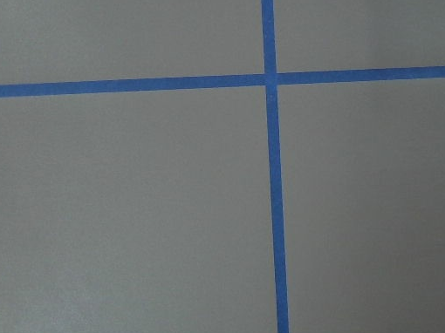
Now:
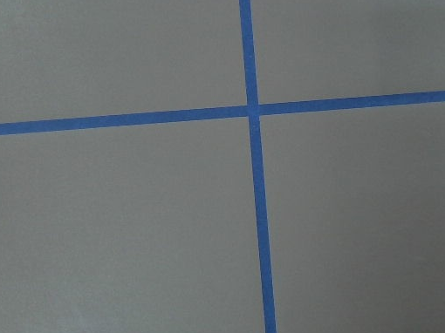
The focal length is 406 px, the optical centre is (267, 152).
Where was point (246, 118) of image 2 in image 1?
[263, 88]
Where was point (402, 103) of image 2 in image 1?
[427, 76]
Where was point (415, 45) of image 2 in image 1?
[443, 16]
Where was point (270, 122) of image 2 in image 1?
[288, 92]
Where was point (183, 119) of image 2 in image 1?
[196, 86]
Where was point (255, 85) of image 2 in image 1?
[273, 53]
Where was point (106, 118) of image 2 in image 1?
[115, 82]
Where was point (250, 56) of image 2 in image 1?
[269, 21]
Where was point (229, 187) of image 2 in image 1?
[242, 160]
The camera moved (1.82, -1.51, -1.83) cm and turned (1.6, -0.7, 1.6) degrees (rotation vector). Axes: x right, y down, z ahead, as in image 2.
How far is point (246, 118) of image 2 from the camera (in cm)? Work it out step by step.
Same point in image 1: (263, 88)
Lens distortion: small
Corrected for the turn = (263, 88) rotated by (-1.6, 0.7, -1.6) degrees = (266, 100)
Parallax in x = 266 - 246 = 20 px
Pixels from centre = 266 - 267 = -1 px
Depth = (focal length × move right - pixels from centre × move ahead) / parallax = (406 × 1.82 - (-1) × (-1.83)) / 20 = (738.92 - 1.83) / 20 = 737.09 / 20 = 36.9 cm
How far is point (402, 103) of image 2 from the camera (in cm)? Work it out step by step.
Same point in image 1: (427, 76)
Lens distortion: small
Corrected for the turn = (427, 76) rotated by (-1.6, 0.7, -1.6) degrees = (430, 83)
Parallax in x = 430 - 402 = 28 px
Pixels from centre = 430 - 267 = 163 px
Depth = (focal length × move right - pixels from centre × move ahead) / parallax = (406 × 1.82 - 163 × (-1.83)) / 28 = (738.92 - (-298.29)) / 28 = 1037.21 / 28 = 37.0 cm
